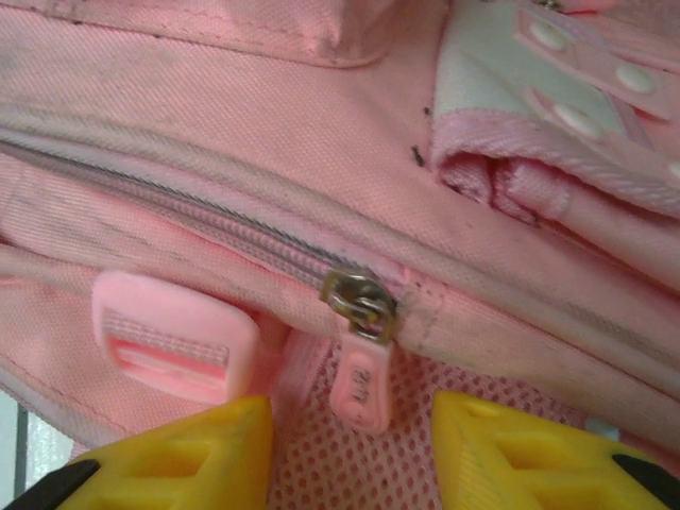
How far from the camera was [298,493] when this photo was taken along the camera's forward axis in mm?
90

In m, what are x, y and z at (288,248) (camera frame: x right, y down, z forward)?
(-0.010, -0.002, 0.083)

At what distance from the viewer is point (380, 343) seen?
0.083 meters

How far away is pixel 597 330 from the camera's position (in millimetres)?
87

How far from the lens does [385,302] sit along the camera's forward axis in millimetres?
81

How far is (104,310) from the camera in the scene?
0.088 meters

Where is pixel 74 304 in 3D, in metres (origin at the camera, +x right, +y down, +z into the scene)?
(-0.065, 0.011, 0.102)

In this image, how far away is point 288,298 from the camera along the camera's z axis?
8.7 centimetres

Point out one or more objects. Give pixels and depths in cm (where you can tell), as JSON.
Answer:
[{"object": "pink buckle", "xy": [170, 340]}, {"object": "metal slider", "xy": [361, 303], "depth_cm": 8.1}]

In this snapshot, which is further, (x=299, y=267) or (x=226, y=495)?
(x=299, y=267)

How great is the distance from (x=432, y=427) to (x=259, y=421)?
0.037m

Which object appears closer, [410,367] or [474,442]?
[474,442]

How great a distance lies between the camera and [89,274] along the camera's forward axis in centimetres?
9.4

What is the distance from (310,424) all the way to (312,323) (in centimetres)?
2.4

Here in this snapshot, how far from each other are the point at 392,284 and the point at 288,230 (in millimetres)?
23

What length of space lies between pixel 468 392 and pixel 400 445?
1.9cm

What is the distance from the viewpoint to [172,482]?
59mm
